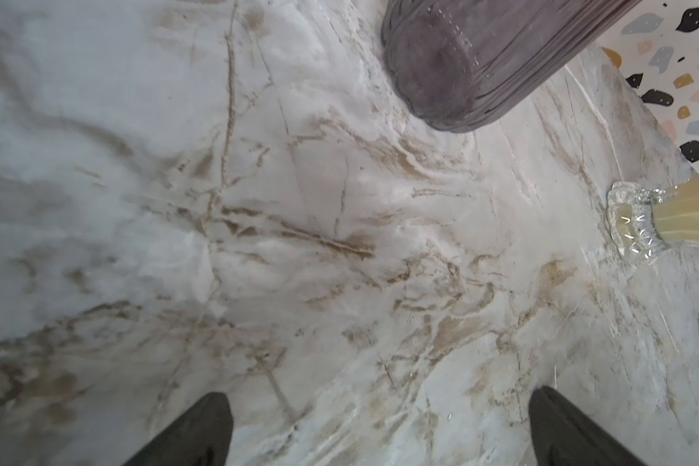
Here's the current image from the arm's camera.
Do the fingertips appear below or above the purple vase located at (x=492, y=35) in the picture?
below

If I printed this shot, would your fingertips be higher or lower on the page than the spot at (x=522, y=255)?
lower

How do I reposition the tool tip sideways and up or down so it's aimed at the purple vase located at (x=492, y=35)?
0.057 meters to the right, 0.098 meters up

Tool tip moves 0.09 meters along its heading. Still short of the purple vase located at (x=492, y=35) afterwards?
yes

